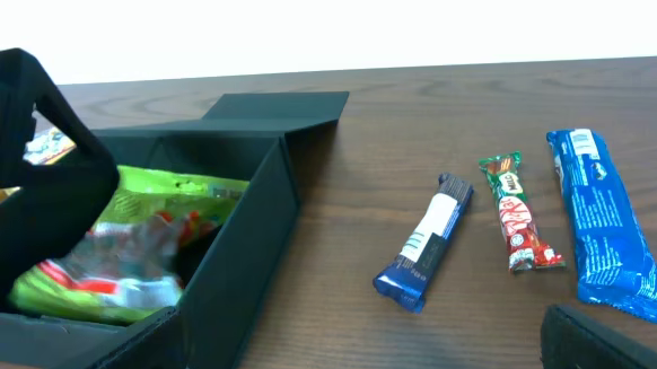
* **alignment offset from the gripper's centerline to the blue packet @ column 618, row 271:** right by 6.5 inches, then down by 2.6 inches
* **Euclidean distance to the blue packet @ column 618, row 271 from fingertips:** 8.4 inches
